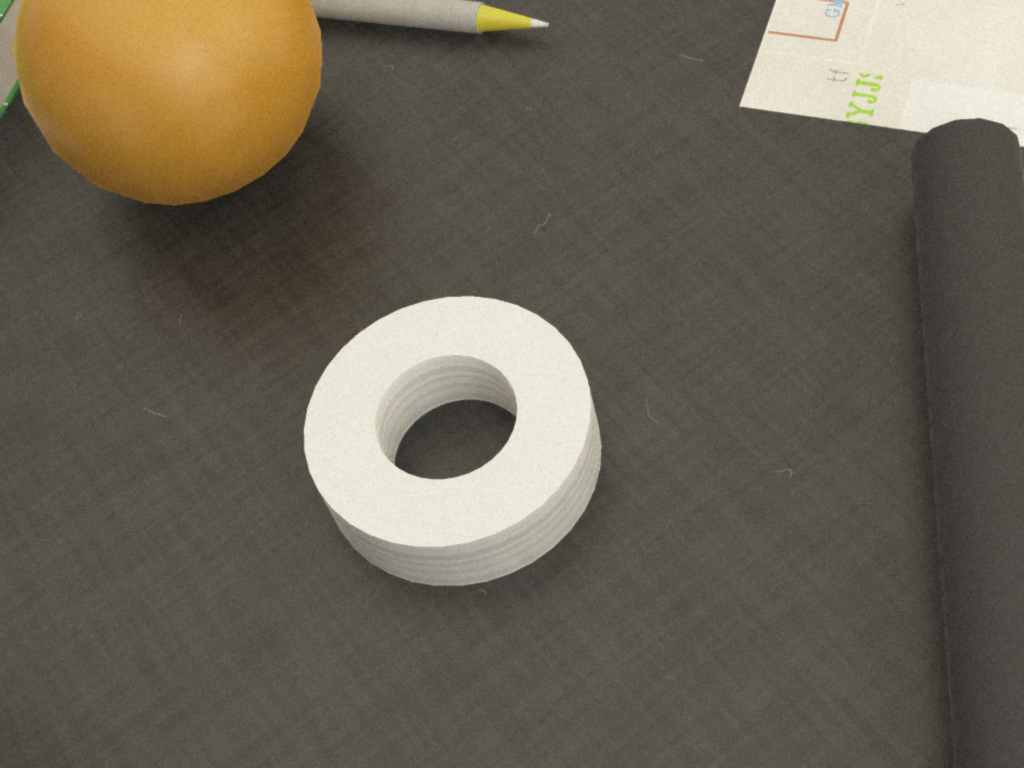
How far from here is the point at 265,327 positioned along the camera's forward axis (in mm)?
410

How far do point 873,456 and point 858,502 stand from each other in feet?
0.039

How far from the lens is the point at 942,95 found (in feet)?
1.355

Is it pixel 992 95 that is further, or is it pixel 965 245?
pixel 992 95

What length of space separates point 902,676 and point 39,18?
24.6 cm

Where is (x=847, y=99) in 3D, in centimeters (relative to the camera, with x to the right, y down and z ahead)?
(8.5, -7.2, 41.7)

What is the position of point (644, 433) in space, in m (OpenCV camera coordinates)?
(0.030, 0.011, 0.375)

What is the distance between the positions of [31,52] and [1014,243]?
0.230m

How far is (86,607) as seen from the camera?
0.376m

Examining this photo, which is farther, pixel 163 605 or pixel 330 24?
pixel 330 24

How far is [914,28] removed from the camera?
42.6cm

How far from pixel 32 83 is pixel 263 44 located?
0.185 feet

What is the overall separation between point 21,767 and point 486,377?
0.132 meters

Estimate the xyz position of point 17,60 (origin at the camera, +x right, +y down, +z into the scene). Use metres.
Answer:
(-0.120, -0.078, 0.402)

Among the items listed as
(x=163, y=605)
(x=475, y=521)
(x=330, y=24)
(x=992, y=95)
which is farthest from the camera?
(x=330, y=24)

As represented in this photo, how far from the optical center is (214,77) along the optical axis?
38.6 centimetres

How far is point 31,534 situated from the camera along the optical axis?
389 millimetres

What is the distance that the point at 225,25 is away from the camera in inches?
15.16

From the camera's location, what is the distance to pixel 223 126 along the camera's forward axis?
39.2cm

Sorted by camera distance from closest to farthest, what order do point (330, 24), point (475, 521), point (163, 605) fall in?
point (475, 521) → point (163, 605) → point (330, 24)

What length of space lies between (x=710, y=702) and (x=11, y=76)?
27.1cm

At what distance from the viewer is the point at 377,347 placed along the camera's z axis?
1.238 ft

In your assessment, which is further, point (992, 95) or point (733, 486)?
point (992, 95)
